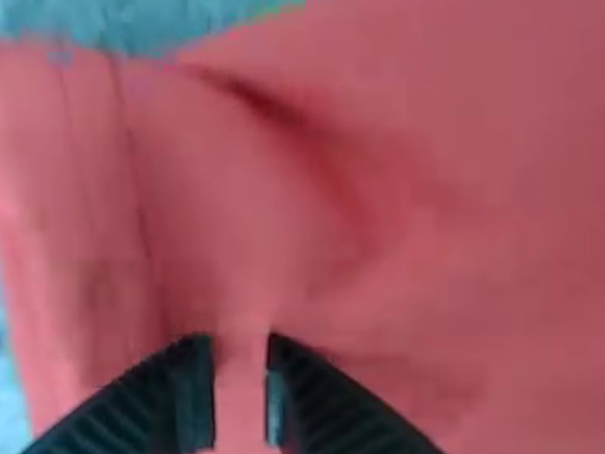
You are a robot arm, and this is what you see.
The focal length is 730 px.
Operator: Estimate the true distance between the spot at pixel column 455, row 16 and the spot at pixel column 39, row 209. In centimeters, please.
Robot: 7.2 cm
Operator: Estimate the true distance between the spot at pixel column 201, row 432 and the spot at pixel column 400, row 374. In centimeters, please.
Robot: 3.6 cm
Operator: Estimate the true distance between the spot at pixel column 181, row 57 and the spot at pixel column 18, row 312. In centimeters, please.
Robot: 5.2 cm
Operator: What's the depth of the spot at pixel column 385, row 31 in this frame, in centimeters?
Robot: 11.3 cm
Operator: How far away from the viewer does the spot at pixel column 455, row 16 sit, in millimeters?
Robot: 113 mm
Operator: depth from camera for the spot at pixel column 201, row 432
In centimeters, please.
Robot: 12.0 cm
